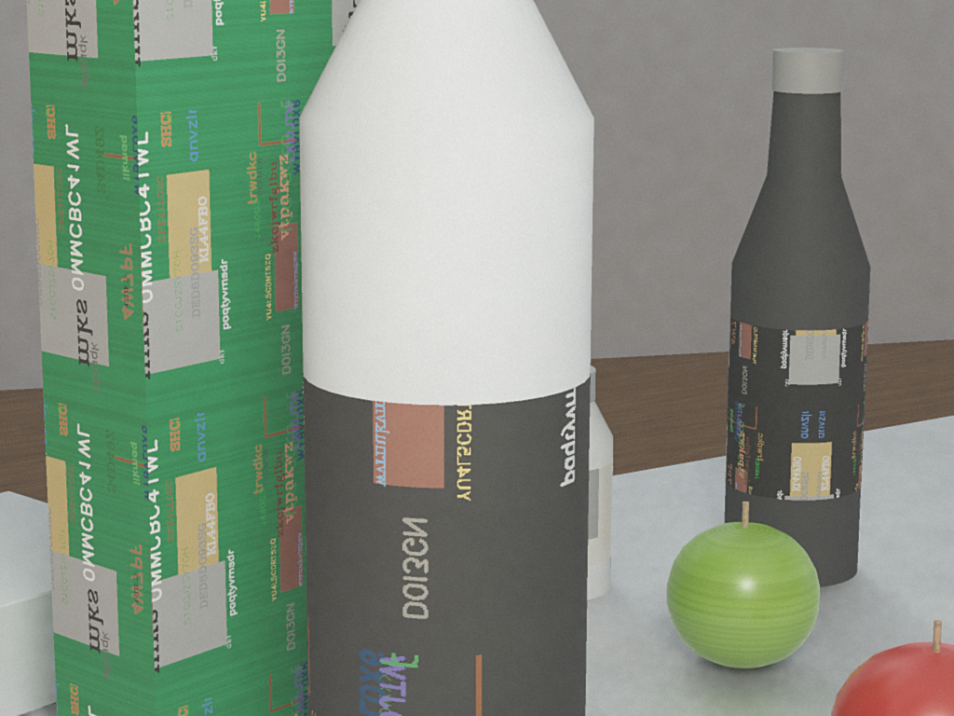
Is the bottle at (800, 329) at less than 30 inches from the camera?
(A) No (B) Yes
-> A
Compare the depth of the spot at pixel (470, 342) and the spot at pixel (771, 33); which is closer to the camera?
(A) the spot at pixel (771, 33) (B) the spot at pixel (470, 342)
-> B
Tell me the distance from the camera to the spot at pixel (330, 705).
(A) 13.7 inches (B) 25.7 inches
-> B
